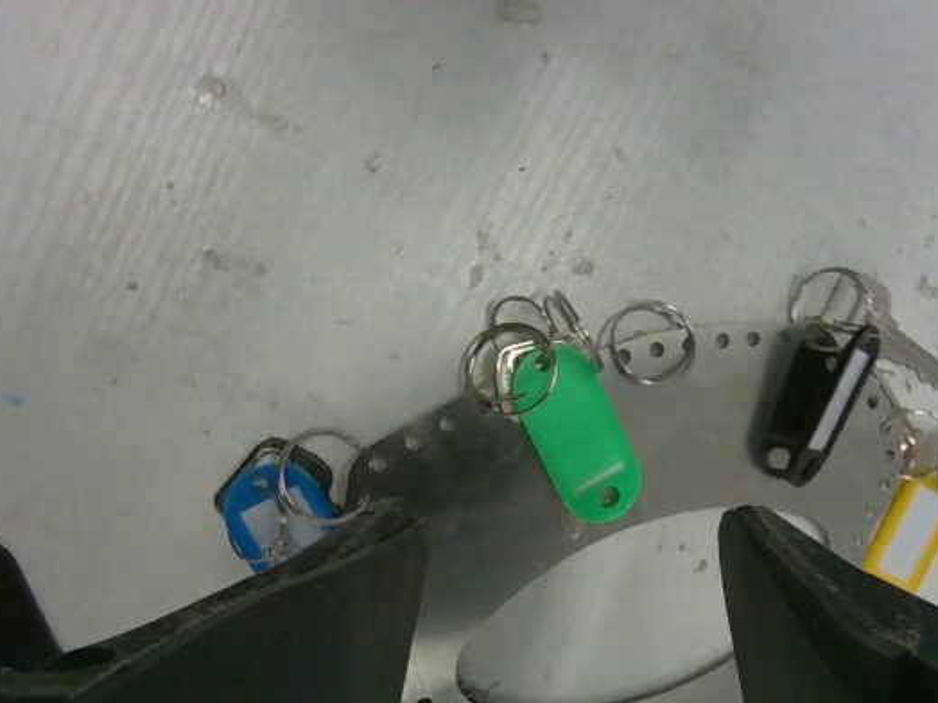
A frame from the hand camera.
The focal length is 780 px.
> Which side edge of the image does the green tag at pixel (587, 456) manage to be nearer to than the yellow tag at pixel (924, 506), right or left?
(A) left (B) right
(A) left
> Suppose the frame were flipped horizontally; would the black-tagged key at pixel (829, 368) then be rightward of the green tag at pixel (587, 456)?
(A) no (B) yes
(A) no
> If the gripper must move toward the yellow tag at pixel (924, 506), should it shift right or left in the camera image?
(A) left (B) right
(B) right
